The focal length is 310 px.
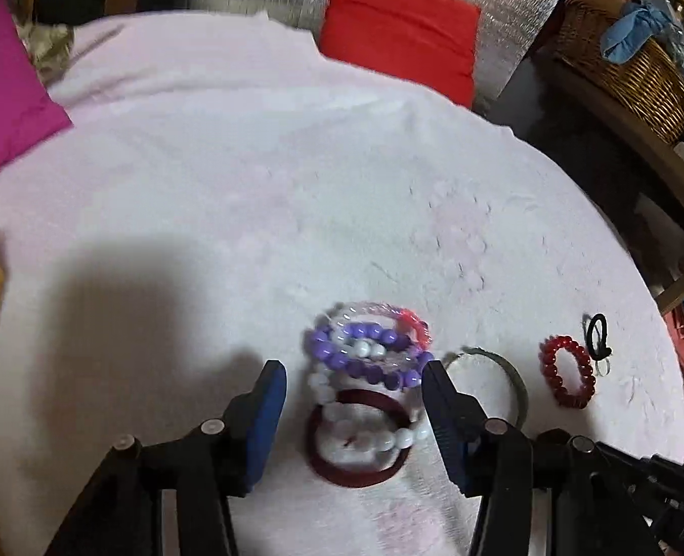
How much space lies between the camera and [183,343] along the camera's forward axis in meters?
0.130

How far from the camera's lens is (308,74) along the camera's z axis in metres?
0.368

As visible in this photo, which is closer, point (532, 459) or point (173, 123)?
point (532, 459)

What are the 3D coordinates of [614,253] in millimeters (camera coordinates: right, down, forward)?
(471, -48, 383)

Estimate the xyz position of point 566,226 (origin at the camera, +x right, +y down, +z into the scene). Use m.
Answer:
(0.308, -0.074, 0.342)

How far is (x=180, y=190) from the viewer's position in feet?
0.608

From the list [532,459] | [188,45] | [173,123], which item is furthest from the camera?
[188,45]

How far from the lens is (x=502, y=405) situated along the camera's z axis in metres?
0.154

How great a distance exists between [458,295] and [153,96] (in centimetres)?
39.4

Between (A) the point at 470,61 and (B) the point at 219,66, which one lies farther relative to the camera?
(A) the point at 470,61

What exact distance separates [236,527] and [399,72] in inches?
28.83

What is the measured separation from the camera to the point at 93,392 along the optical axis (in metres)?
0.100

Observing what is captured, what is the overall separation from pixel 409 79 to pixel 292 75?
33.5cm

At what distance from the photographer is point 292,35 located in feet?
1.239

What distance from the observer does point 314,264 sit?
7.13 inches

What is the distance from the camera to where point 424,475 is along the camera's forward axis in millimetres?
122

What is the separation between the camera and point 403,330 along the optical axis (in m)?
0.168

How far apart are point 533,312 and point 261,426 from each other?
8.45 inches

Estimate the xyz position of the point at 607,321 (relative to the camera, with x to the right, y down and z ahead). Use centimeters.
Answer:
(29.2, 4.5, 24.6)

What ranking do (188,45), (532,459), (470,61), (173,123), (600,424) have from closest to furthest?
(532,459), (600,424), (173,123), (188,45), (470,61)

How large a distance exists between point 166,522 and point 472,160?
1.434ft

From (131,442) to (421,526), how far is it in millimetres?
124

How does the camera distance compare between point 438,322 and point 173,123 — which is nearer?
point 438,322
